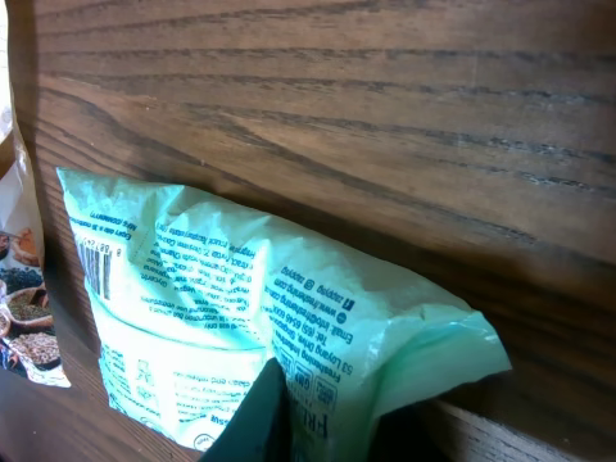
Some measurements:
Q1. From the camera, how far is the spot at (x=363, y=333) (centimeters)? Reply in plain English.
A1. The spot at (x=363, y=333) sits 7.0 centimeters from the camera.

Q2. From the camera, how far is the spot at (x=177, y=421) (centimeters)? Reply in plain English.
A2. The spot at (x=177, y=421) sits 12.0 centimeters from the camera.

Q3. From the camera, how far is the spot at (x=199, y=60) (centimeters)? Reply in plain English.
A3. The spot at (x=199, y=60) sits 10.9 centimeters from the camera.

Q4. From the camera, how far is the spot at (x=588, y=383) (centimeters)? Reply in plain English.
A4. The spot at (x=588, y=383) sits 7.3 centimeters from the camera.

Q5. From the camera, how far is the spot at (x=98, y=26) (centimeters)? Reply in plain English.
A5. The spot at (x=98, y=26) sits 13.2 centimeters from the camera.

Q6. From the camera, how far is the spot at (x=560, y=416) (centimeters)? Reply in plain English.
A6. The spot at (x=560, y=416) sits 7.8 centimeters from the camera.

